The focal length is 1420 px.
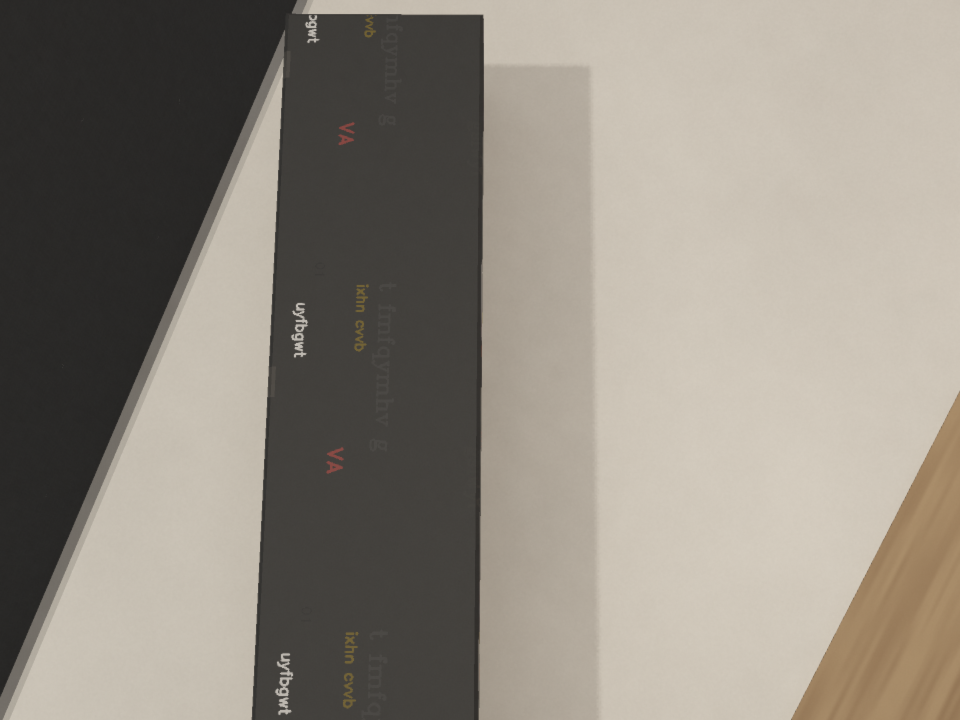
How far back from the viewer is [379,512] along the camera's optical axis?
27.5 centimetres

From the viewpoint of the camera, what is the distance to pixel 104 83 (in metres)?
0.839

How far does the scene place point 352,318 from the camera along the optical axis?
285mm

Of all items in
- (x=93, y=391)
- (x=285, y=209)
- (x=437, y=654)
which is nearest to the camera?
(x=437, y=654)

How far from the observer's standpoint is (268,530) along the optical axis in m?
0.274

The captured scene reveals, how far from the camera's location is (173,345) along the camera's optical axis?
1.060ft

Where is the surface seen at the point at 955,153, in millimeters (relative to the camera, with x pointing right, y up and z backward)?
(112, 49, -334)

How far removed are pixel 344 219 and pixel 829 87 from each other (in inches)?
4.98

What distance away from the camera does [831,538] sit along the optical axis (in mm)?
311

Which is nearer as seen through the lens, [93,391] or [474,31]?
[474,31]

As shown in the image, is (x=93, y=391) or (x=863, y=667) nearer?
(x=863, y=667)

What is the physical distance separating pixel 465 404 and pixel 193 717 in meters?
0.091

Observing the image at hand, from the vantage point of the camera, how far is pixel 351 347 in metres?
0.283

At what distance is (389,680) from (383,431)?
4.8 centimetres

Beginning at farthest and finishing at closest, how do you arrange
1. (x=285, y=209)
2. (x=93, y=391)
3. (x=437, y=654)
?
1. (x=93, y=391)
2. (x=285, y=209)
3. (x=437, y=654)

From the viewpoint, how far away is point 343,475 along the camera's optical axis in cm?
27.7

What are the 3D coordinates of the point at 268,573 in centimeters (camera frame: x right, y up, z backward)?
(-4.0, -4.1, -27.2)

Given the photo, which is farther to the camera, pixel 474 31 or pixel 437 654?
pixel 474 31

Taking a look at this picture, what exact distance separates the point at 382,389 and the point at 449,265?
2.9cm

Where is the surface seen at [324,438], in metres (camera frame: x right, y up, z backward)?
(-0.030, -0.015, -0.279)

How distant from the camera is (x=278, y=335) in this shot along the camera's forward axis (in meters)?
0.284

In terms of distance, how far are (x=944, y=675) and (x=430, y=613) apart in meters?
0.115

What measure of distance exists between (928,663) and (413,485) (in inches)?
4.68
